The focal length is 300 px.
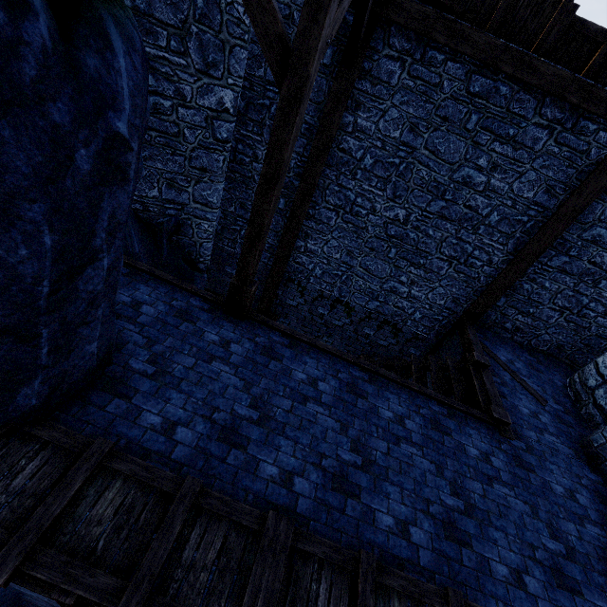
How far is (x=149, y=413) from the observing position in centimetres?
358

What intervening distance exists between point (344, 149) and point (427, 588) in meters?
7.16

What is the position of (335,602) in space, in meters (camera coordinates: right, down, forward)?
(0.30, 2.83, 2.87)

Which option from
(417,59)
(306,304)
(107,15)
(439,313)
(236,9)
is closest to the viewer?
(107,15)

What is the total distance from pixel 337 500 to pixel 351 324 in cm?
585

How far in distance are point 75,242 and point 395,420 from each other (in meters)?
4.71

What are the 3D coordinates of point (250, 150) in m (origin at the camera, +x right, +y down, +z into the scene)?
(-1.21, -3.53, 6.99)

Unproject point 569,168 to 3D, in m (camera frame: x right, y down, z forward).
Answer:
(5.11, -2.60, 5.83)

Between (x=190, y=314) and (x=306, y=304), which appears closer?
(x=190, y=314)

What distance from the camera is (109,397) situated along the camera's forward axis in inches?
140

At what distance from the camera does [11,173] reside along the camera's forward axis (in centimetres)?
238

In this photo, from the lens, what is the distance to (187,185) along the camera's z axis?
6.12m

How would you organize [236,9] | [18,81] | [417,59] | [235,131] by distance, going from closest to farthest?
[18,81]
[236,9]
[417,59]
[235,131]

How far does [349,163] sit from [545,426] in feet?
21.8

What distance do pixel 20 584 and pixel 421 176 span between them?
327 inches

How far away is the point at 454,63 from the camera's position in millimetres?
5379

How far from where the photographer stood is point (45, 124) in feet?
8.03

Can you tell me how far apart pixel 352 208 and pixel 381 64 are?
2.70m

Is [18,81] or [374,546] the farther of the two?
[374,546]

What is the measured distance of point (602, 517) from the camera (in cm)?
471

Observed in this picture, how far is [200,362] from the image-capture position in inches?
171

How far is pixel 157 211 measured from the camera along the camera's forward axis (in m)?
6.31
